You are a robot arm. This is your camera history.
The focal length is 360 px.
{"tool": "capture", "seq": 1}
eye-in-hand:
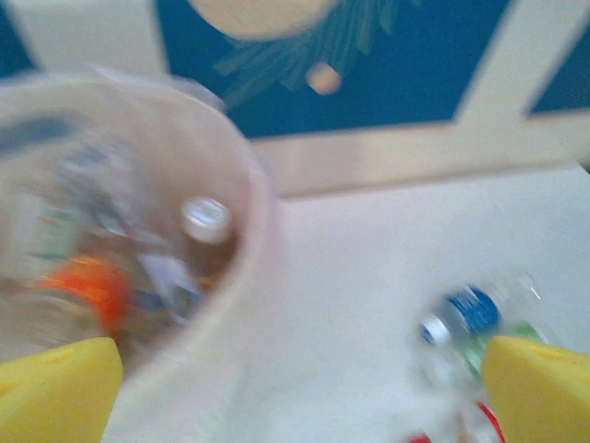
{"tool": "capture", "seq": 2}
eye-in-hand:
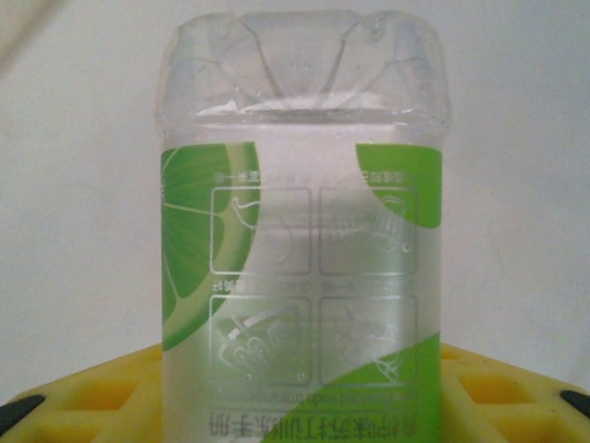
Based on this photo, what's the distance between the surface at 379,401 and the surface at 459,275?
Roughly 15.2 centimetres.
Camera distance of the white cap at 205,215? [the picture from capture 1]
The depth is 27.6 centimetres.
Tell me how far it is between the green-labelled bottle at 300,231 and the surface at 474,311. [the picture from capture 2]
I'd say 16.2 centimetres.
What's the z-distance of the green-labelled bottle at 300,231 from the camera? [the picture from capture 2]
Its depth is about 6.3 centimetres.
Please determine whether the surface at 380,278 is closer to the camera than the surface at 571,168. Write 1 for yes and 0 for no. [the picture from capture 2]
1
